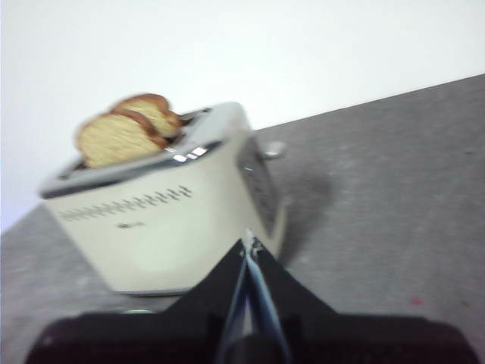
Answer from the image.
Input: The arm nudges the side knob directly toward the toaster. In which image direction does the side knob move, left or right?
Options: left | right
Output: left
Input: Which side edge of the image does the toaster manage to be nearer to than the side knob, left or right?
Options: left | right
Output: left
